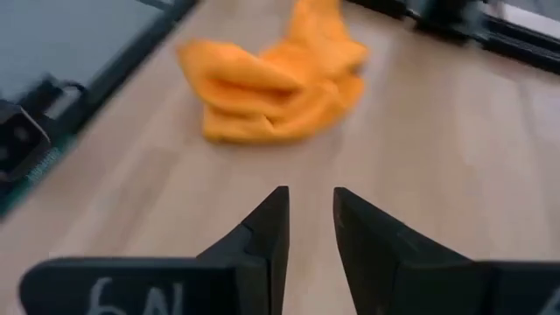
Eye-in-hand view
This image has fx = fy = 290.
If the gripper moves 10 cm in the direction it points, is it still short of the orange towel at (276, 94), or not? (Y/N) Y
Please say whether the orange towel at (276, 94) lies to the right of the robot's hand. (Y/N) N
